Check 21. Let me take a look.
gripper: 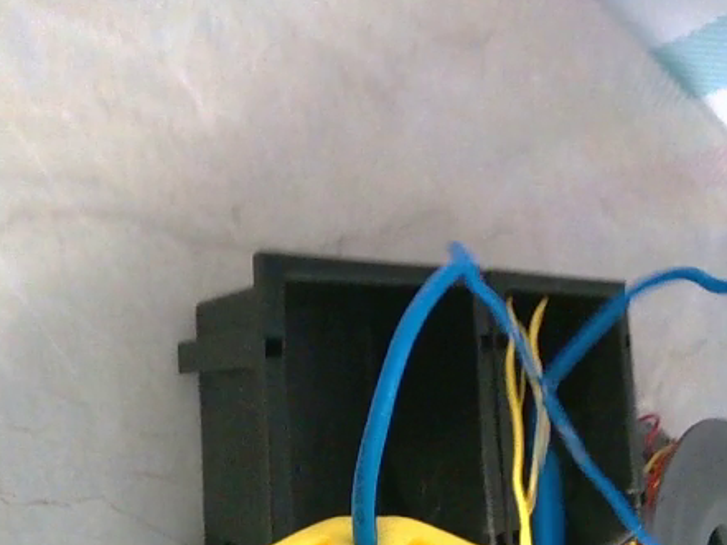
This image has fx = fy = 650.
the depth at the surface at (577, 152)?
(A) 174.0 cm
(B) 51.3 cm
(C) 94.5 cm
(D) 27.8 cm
B
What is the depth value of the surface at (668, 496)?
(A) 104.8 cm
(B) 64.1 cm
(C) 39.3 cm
C
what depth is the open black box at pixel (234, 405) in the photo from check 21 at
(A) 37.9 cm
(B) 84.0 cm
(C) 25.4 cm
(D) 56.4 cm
C
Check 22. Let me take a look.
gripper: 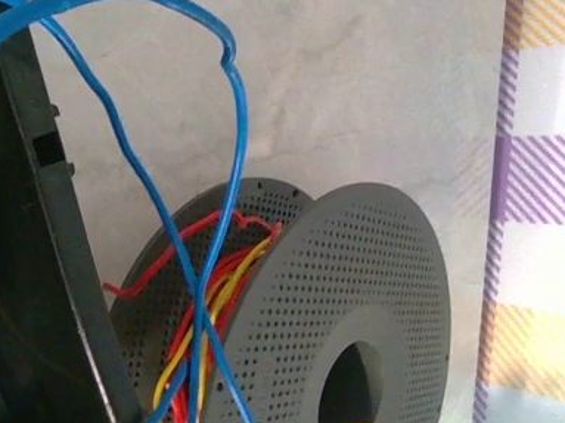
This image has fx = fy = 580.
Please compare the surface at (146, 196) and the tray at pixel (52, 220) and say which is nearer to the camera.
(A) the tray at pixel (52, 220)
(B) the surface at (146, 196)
A
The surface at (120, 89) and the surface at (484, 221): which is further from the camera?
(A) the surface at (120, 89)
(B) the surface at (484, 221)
B
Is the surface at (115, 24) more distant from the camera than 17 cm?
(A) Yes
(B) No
A
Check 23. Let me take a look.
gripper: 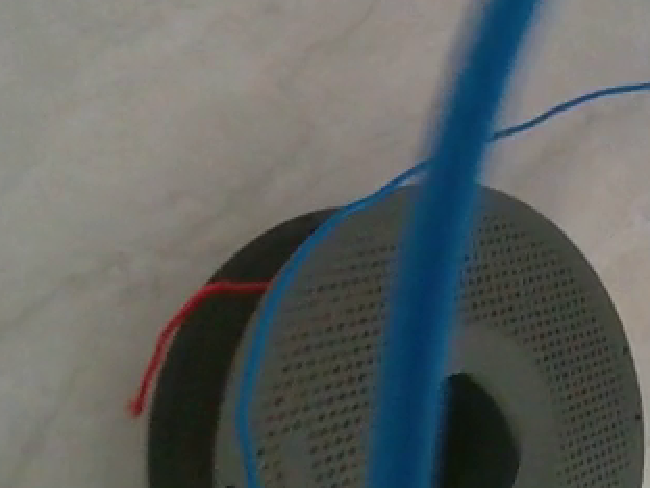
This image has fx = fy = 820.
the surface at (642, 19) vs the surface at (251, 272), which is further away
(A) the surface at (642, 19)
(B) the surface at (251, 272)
A
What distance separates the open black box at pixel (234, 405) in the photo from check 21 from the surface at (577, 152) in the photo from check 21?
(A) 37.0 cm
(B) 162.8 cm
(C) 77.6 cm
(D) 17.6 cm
A
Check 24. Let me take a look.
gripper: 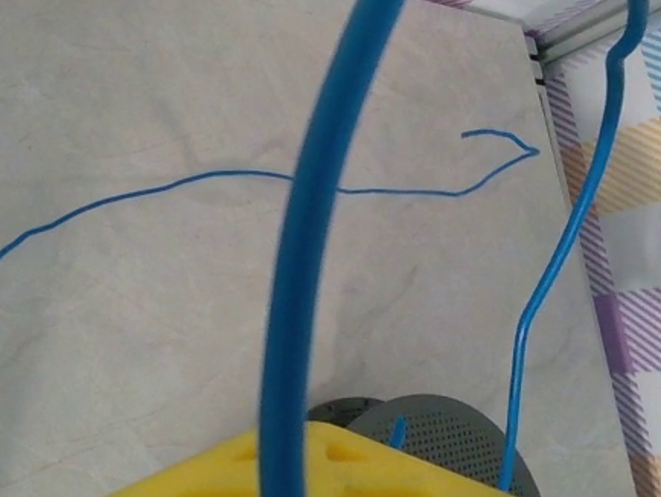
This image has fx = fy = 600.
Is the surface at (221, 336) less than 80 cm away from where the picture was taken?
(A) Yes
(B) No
A
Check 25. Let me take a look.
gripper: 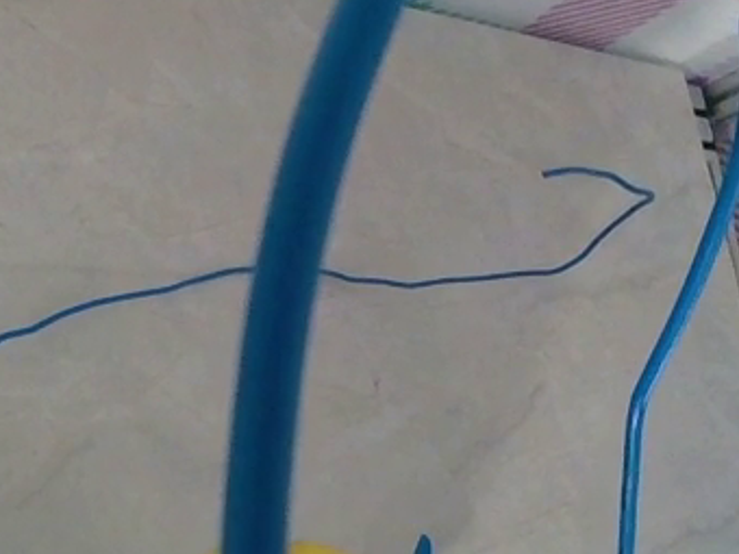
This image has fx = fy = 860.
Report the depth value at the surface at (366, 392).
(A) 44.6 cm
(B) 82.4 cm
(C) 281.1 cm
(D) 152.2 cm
A
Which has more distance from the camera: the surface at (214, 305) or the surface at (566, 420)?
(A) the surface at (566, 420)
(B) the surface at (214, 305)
A
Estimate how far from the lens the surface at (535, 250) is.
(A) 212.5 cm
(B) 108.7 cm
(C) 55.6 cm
C
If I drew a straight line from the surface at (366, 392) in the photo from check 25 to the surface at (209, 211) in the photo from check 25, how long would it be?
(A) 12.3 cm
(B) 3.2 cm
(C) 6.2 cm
A
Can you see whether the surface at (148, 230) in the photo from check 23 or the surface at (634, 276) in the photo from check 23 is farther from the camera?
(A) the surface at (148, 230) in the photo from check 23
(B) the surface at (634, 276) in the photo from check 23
B
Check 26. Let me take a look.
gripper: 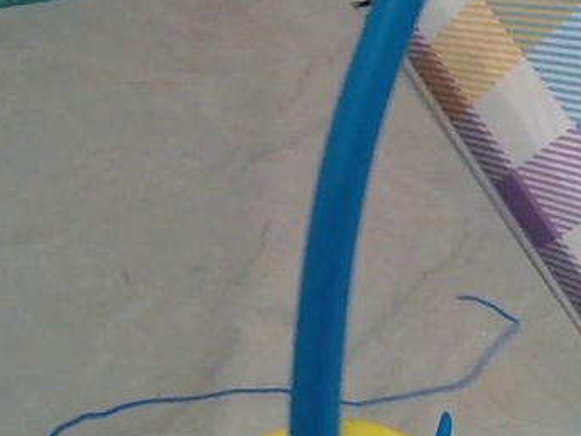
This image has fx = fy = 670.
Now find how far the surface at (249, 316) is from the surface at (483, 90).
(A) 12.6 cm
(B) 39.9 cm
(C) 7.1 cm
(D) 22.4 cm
B
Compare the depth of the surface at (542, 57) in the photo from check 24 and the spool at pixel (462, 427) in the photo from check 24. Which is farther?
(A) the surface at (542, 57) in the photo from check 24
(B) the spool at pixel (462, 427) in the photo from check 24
A
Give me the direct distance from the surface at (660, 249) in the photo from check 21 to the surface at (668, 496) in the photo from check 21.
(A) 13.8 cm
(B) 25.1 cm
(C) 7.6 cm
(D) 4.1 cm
B
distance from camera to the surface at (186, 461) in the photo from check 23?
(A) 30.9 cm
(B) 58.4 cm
A
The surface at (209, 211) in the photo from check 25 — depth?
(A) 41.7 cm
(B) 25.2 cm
A
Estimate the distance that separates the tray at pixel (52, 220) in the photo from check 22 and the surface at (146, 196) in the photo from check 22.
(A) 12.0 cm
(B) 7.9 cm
A
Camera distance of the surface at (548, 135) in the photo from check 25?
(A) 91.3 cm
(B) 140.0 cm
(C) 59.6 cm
C
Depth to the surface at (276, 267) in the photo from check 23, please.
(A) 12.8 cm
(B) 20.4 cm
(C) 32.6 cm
C
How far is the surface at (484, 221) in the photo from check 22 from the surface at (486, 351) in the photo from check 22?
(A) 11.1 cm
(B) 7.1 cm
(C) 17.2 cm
C
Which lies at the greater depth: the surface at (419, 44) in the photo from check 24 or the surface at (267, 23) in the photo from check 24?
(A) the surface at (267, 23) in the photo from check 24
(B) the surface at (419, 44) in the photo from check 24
B
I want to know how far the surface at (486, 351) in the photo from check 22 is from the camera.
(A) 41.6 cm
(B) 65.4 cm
B
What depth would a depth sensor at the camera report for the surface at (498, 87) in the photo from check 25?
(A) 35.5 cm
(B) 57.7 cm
B
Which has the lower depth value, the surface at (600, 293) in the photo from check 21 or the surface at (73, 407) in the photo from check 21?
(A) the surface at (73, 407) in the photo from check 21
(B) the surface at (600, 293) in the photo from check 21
A
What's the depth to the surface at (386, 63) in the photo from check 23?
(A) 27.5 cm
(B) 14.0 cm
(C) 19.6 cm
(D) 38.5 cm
D
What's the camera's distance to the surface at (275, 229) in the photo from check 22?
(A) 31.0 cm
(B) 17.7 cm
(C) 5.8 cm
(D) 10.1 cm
A
